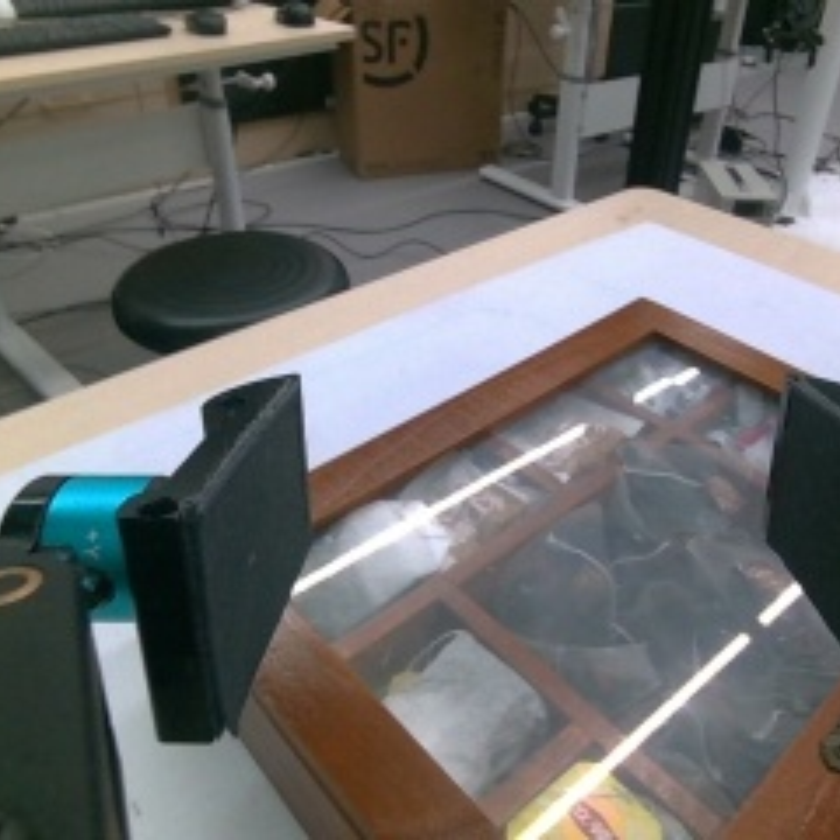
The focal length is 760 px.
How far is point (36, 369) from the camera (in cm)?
153.6
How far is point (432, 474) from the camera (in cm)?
28.7
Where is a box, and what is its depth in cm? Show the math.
Position in the image: (418, 71)
Opposite edges: (337, 89), (498, 89)
Span in pixels = 498 - 337 = 161 px
Actual span ≈ 53.6 cm
Depth = focal length · actual span / span in pixels = 760 · 53.6 / 161 = 253.0 cm
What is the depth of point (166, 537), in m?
0.07
